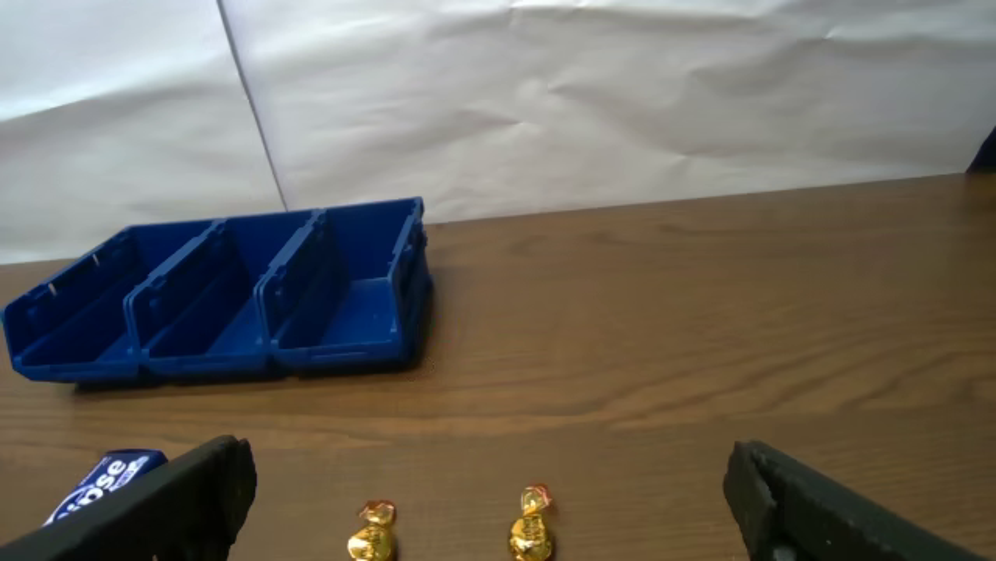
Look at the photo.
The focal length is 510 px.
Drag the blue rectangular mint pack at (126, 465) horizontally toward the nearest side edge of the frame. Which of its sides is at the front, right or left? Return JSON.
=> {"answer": "left"}
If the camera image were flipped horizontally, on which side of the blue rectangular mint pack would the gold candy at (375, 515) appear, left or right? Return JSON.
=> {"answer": "left"}
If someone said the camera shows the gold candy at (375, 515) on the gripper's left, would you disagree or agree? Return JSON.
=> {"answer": "agree"}
